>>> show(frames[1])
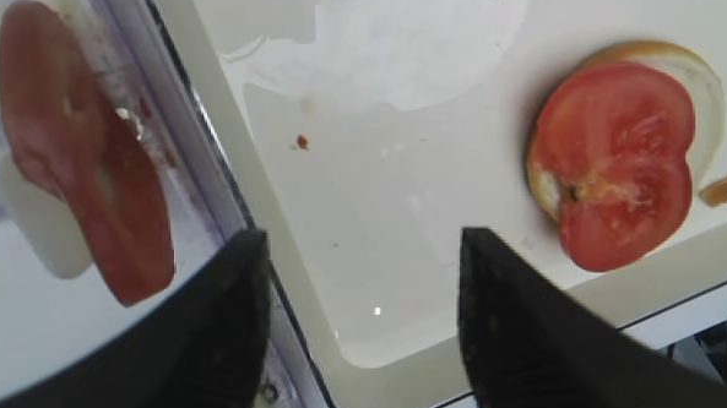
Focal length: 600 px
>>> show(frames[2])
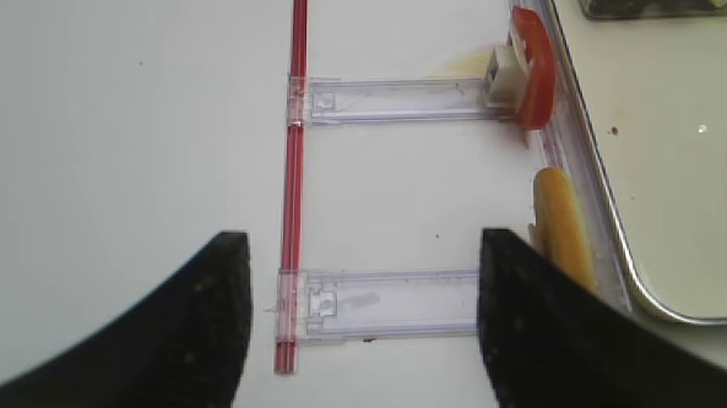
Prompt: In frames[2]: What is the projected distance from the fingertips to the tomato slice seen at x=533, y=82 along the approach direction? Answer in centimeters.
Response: The tomato slice seen at x=533, y=82: 23.9 centimeters.

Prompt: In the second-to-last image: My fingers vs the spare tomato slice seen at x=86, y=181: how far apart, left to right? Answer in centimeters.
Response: Best guess: 7.0 centimeters left.

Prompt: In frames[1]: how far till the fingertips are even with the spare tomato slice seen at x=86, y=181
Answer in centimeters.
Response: About 3.6 centimeters.

